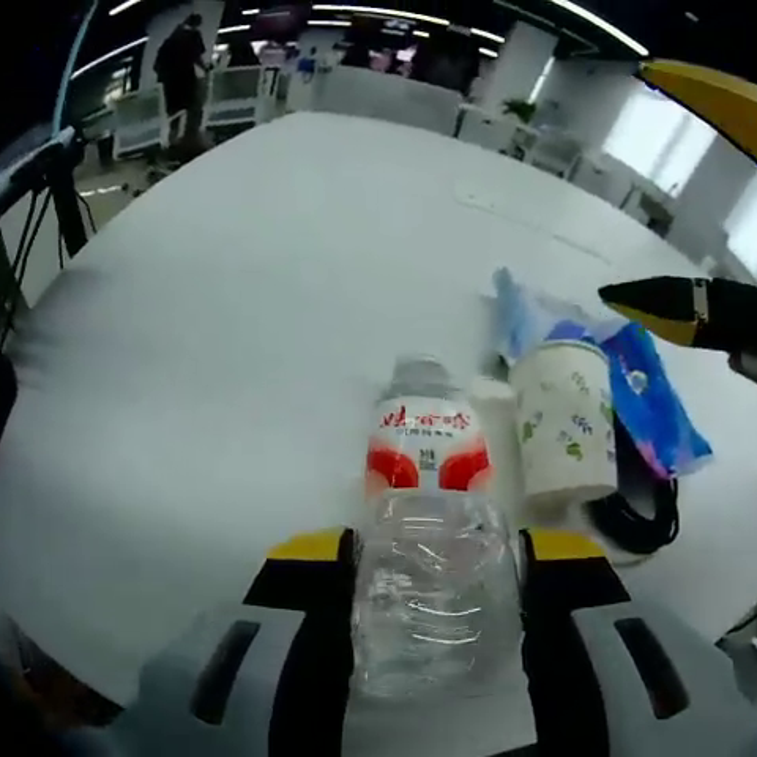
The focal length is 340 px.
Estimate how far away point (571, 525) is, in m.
0.185
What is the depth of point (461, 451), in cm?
9.3
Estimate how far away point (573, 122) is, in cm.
336.5
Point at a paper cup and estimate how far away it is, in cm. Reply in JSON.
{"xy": [559, 382], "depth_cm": 17.1}
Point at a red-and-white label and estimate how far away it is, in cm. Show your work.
Location: (426, 445)
Edges: (369, 447), (484, 441)
Size in pixels = √((484 - 369)² + (447 - 441)²) = 115 px
Actual size ≈ 3.4 cm
Depth = focal length · actual size / size in pixels = 340 · 3.4 / 115 = 10.1 cm
